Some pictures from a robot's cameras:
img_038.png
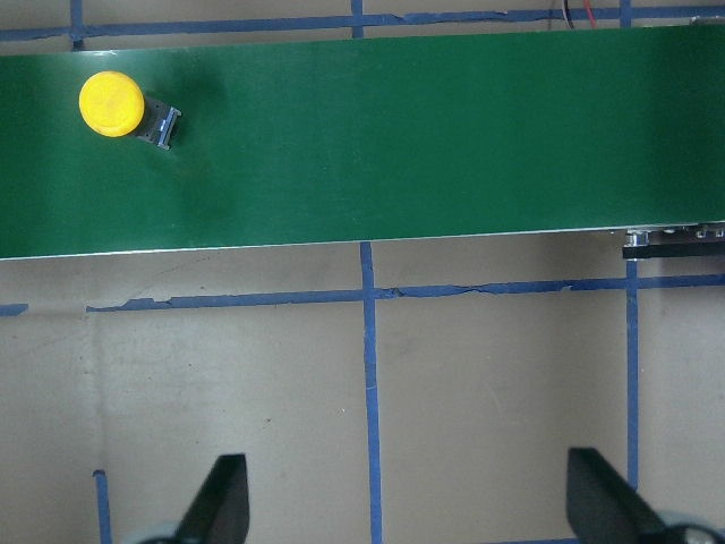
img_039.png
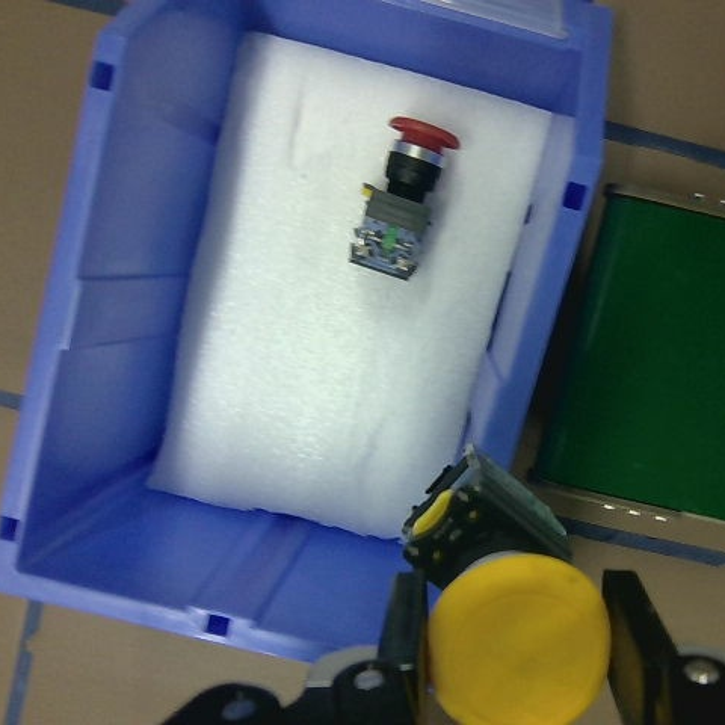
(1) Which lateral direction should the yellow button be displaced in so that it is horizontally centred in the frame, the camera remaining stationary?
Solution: Left
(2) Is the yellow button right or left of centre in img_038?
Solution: Left
